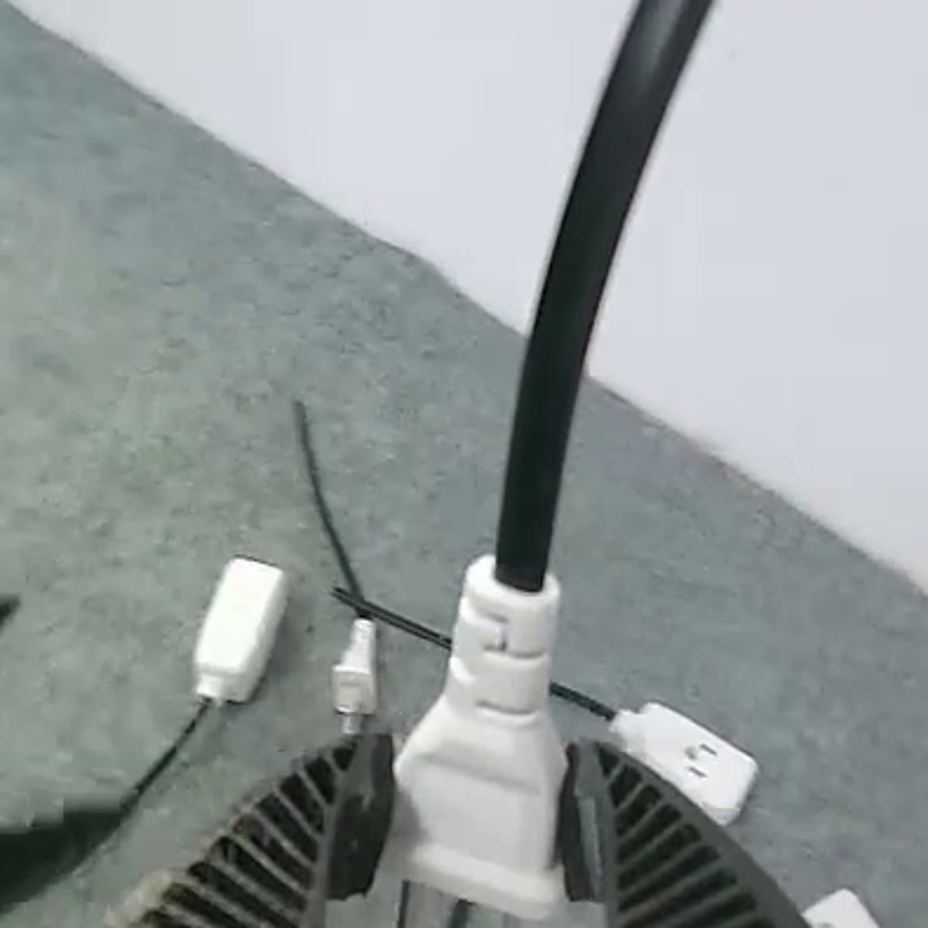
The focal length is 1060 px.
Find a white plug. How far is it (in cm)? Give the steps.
Pixel: (668, 741)
Opposite edges: (636, 713), (743, 797)
Apparent span = sqrt((743 - 636)^2 + (797 - 713)^2) = 136 px
Actual span: about 5.3 cm
Distance = focal length * actual span / apparent span = 1060 * 5.3 / 136 = 41.3 cm
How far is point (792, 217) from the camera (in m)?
0.47
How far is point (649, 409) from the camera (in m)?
0.56
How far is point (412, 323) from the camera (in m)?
0.57
